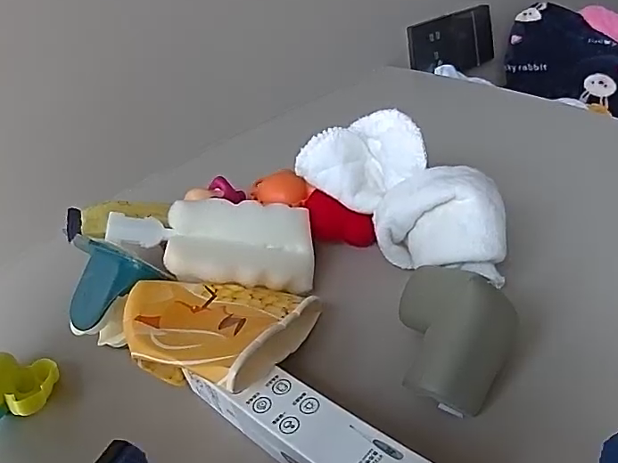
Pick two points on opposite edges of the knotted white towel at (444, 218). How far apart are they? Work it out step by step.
Physical size ≈ 6.9 cm
Endpoints: (376, 206), (505, 230)
Apparent size = √((505 - 376)² + (230 - 206)²) = 131 px
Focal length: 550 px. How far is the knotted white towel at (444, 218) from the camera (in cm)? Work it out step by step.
Depth = focal length × physical size / apparent size = 550 × 6.9 / 131 = 29.0 cm
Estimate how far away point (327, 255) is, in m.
0.333
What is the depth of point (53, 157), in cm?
38.6
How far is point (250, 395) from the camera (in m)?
0.222
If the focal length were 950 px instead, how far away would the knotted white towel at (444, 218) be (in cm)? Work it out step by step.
Depth = focal length × physical size / apparent size = 950 × 6.9 / 131 = 50.0 cm
